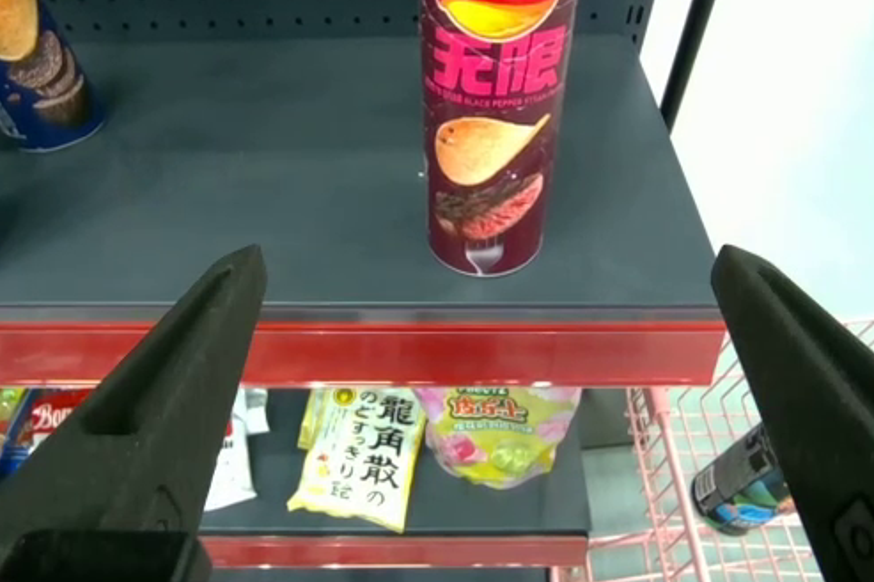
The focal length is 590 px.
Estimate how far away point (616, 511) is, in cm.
115.6
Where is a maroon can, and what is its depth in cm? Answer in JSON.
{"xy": [497, 9], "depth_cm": 20.1}
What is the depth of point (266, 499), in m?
0.667
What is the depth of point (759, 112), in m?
2.061
